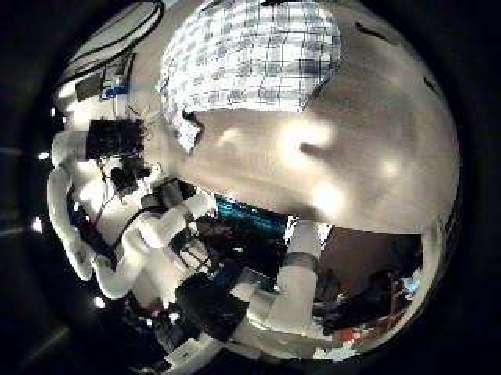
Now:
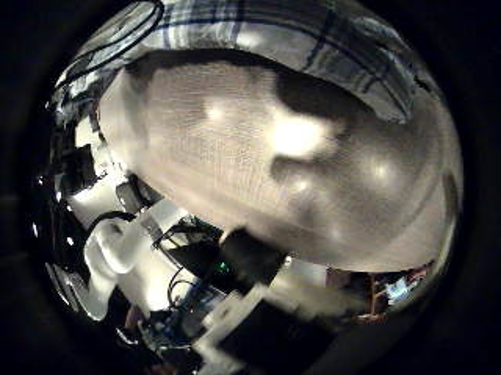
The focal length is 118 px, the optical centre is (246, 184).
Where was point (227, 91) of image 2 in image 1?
[238, 125]
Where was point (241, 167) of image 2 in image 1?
[247, 157]
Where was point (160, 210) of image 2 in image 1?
[192, 202]
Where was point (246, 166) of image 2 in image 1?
[249, 156]
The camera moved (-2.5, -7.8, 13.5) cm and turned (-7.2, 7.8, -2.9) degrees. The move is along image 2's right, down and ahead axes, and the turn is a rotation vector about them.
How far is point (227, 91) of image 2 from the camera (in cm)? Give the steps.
Match in image 1: (238, 125)
Lens distortion: too large to triangulate
Depth by eye ≈ 8.7 cm
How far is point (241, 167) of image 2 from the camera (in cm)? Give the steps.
Match in image 1: (247, 157)
Lens distortion: small
Without the rotation = (247, 157) rotated by (7.2, -7.8, 2.9) degrees = (232, 140)
Shift in y = 140 − 167 = -27 px
Pixels from centre = 140 − 184 = -44 px
Depth = (focal length × move down − pixels from centre × move ahead) ÷ shift = (118 × (-7.8) − (-44) × 13.5) ÷ (-27) = (-920.4 − (-594)) ÷ (-27) = -326.4 ÷ (-27) = 12.1 cm
